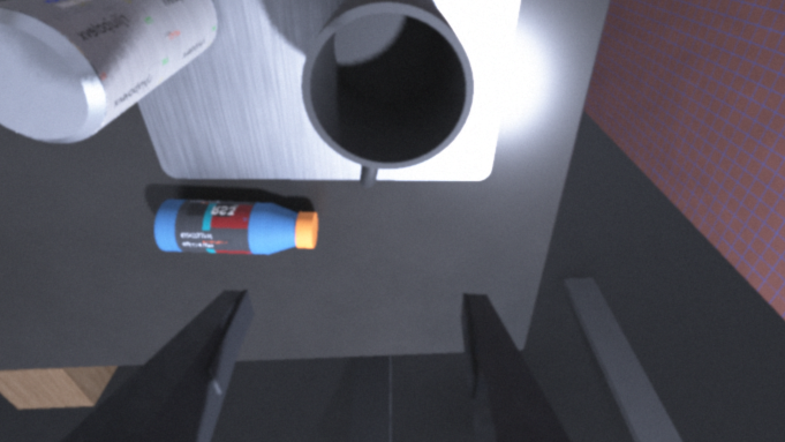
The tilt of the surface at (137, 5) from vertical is 0°.
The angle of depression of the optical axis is 51°.
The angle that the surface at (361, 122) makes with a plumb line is 2°.
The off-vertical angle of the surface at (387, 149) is 1°.
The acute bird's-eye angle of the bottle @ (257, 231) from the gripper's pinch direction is 5°.
